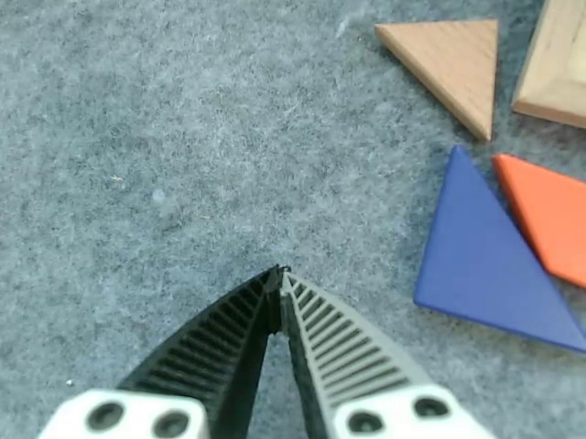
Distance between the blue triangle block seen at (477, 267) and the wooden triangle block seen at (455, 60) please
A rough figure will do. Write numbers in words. Six centimetres.
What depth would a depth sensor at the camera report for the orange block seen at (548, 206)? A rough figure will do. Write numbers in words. Eleven centimetres.
